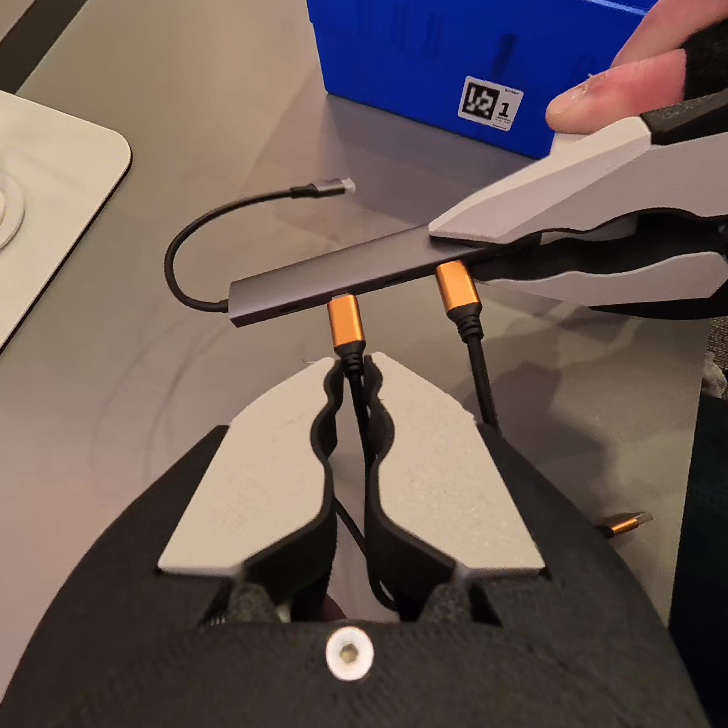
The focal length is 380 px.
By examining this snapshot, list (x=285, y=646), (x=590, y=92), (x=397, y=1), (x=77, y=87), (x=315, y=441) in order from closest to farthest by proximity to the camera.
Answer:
(x=285, y=646) < (x=315, y=441) < (x=590, y=92) < (x=397, y=1) < (x=77, y=87)

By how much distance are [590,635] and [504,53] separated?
30.6 centimetres

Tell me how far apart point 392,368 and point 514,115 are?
26.1 cm

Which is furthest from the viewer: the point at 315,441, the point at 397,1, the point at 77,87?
the point at 77,87

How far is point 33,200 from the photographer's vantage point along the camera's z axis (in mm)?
292

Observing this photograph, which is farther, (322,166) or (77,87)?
(77,87)

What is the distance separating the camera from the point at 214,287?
0.274 meters

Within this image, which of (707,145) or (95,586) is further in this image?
(707,145)

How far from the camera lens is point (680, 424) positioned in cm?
24.4

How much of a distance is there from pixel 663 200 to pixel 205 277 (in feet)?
0.846

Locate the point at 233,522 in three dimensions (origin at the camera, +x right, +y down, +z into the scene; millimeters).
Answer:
(-24, 29, 67)

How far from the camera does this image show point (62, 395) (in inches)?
9.73

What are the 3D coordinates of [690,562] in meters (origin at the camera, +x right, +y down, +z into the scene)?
(0.231, 0.142, 0.269)

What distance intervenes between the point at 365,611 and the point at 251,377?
0.522ft

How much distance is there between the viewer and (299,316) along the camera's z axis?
267 millimetres

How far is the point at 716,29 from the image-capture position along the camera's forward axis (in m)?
0.117

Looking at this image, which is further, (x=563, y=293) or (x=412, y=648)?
(x=563, y=293)

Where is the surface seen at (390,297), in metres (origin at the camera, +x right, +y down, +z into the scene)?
(0.018, -0.046, 0.273)

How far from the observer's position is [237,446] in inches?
3.36

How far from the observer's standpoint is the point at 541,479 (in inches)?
3.10

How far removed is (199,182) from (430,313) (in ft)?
0.682

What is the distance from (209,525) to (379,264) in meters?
0.109

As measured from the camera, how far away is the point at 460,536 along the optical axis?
0.217 feet
